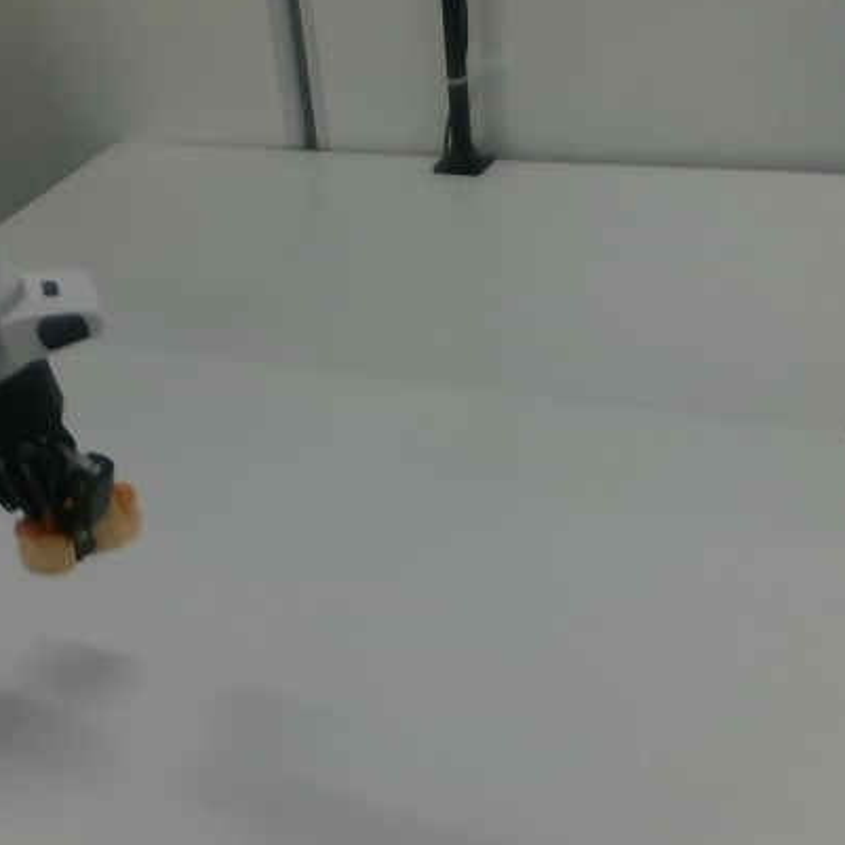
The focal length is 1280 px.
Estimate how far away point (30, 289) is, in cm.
84.3
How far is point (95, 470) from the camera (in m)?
0.886
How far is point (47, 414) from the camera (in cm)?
87.4
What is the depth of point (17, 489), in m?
0.925
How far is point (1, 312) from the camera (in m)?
0.817
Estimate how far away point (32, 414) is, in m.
0.864
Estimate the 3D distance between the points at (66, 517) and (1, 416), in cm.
10.7
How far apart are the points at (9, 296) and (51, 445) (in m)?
0.115
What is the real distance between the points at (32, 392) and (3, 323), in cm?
6.2
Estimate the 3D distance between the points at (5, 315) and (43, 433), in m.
0.094
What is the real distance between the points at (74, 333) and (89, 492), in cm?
11.6
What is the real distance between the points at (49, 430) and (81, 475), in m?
0.037
